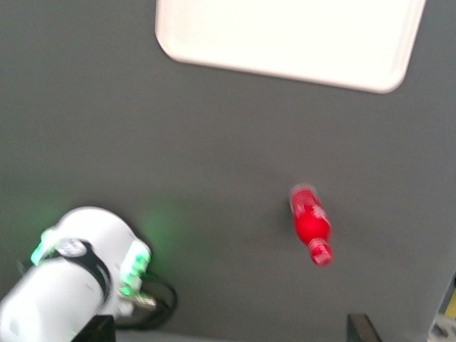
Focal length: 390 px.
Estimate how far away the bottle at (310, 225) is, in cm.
57.9
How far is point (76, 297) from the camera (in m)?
0.53
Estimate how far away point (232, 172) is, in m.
0.66
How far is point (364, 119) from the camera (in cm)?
63.6
